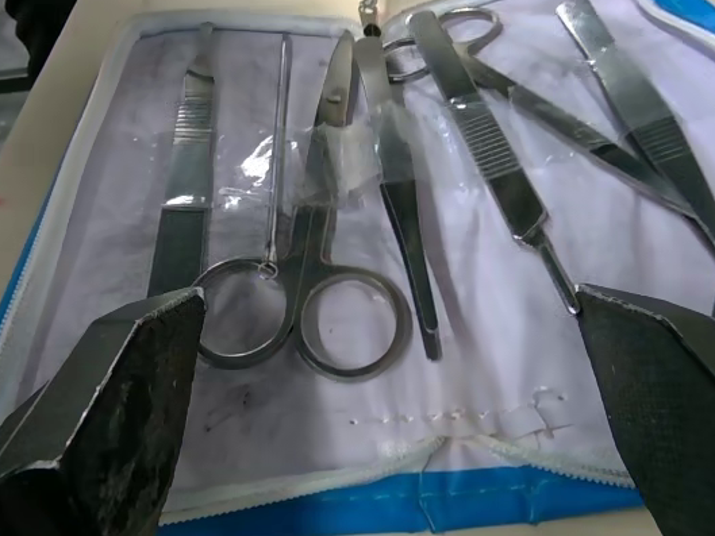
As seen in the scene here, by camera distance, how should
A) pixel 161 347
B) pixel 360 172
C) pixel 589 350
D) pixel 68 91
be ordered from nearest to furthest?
pixel 161 347, pixel 589 350, pixel 360 172, pixel 68 91

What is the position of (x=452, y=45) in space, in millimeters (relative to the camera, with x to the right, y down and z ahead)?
(28, -65, 156)

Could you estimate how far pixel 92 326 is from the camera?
7.3cm

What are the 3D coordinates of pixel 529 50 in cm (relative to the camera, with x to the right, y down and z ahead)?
(5.0, -6.3, 15.7)

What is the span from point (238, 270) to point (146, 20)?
122 mm

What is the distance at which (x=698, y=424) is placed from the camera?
0.07 metres

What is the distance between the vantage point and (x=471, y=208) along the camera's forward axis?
117 mm

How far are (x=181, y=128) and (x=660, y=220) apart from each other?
0.379 ft

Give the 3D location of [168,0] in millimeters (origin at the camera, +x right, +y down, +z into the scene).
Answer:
(-70, -99, 195)

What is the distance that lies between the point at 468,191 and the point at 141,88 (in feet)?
0.33

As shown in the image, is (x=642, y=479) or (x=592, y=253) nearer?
(x=642, y=479)

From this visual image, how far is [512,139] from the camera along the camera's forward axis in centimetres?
13.1

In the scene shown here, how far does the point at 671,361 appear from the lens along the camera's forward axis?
0.230 ft

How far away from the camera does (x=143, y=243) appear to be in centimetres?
11.4

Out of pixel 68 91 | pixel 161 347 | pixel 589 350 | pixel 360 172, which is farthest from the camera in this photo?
pixel 68 91

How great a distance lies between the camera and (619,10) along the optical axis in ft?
0.56

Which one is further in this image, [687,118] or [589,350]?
[687,118]

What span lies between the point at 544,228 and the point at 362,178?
0.04 meters

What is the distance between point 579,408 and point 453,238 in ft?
0.13

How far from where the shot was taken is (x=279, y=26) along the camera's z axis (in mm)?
170

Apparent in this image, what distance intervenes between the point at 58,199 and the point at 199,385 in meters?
0.06

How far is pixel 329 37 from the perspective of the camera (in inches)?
6.49

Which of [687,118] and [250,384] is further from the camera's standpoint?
[687,118]
